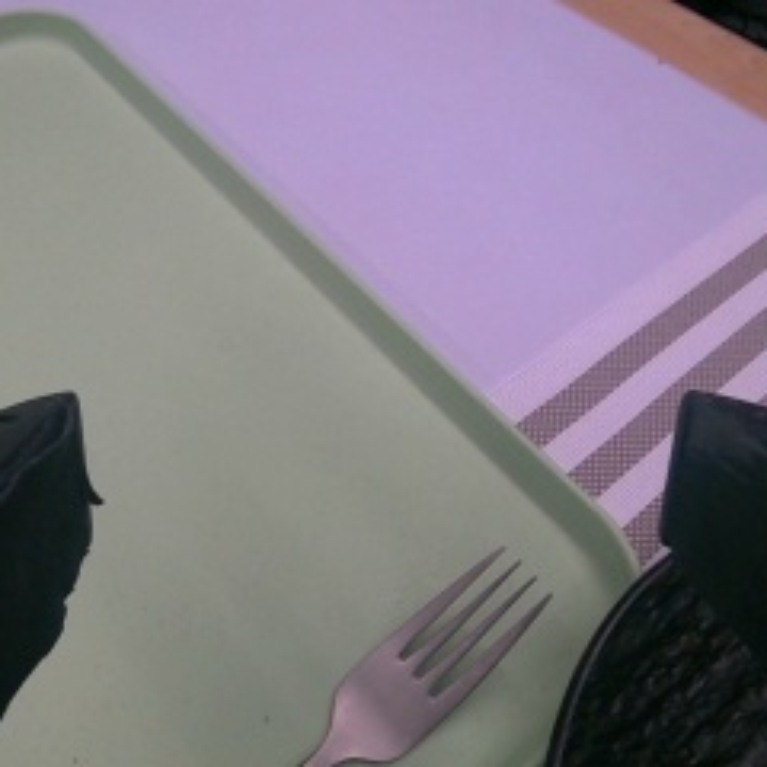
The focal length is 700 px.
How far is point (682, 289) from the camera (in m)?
0.27
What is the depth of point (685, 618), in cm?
17.5
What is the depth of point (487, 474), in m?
0.22
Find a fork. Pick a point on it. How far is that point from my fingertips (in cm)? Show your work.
Where the fingertips would meet: pixel (366, 423), depth: about 11.2 cm
Fork: pixel (410, 682), depth: about 18.2 cm
Forward = object depth - fingertip depth = 18.2 - 11.2 = 7.0 cm
Right of the fingertips: about 1.7 cm
Down from the fingertips: about 7.2 cm
Total distance = sqrt(forward^2 + right^2 + down^2) = sqrt(7.0^2 + 1.7^2 + 7.2^2) = 10.2 cm
